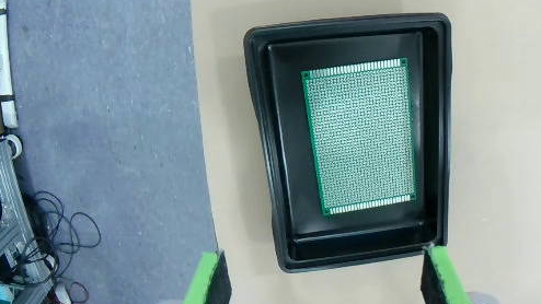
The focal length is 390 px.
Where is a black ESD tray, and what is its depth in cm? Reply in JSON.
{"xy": [311, 241], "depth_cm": 31.9}
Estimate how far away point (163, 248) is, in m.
1.29
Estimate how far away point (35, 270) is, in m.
1.08
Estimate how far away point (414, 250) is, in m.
0.31
